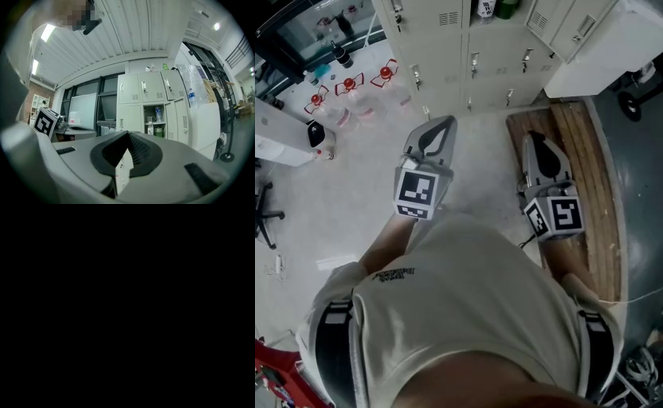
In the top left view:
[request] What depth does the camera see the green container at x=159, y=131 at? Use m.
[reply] ~0.608 m
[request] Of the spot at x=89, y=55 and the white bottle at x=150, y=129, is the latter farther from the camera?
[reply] no
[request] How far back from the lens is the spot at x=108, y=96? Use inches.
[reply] ~69.9 in
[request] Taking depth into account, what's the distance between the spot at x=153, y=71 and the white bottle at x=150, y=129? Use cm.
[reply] ~75.1 cm
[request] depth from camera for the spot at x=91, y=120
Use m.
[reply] ~1.647 m
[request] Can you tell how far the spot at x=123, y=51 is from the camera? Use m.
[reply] ~1.333 m
